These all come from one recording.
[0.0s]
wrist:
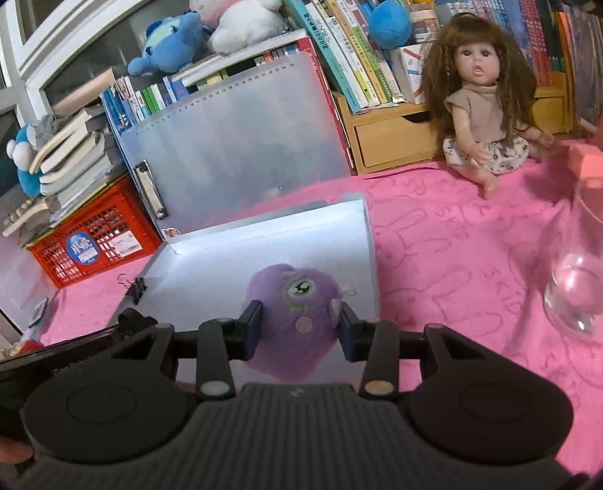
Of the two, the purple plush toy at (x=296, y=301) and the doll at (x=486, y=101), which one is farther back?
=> the doll
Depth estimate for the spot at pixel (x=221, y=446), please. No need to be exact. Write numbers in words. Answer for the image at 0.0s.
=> four centimetres
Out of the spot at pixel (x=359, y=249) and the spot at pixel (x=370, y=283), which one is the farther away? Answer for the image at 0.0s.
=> the spot at pixel (x=359, y=249)
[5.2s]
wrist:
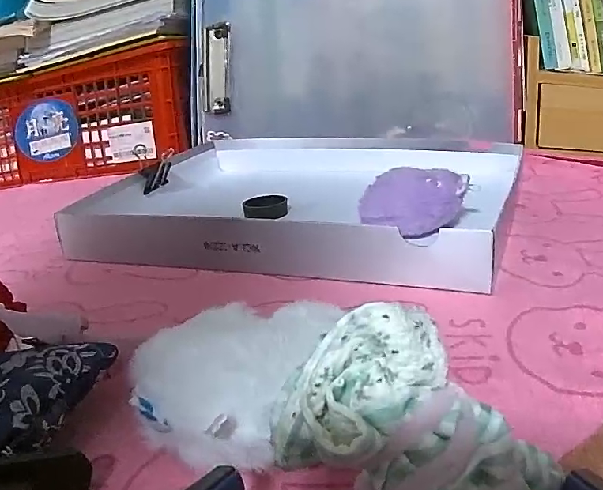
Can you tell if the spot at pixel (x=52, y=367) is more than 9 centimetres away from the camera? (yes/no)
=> yes
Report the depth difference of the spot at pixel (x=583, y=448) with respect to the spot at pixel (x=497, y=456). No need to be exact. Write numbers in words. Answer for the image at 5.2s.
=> six centimetres
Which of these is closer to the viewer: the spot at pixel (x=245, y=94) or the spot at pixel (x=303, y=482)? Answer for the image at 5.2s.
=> the spot at pixel (x=303, y=482)
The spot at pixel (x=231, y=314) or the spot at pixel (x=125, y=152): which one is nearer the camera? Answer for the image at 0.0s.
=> the spot at pixel (x=231, y=314)
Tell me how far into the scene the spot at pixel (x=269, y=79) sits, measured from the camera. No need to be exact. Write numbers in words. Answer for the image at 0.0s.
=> thirty-six centimetres
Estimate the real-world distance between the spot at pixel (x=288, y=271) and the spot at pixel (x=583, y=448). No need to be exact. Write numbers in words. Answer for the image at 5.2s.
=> twenty centimetres
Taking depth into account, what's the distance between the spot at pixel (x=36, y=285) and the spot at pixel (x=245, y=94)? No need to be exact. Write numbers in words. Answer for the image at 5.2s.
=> thirty-three centimetres
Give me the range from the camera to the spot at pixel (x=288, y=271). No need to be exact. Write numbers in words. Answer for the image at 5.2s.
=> thirty-four centimetres
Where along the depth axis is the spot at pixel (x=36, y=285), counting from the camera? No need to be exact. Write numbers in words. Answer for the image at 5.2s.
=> thirty-eight centimetres
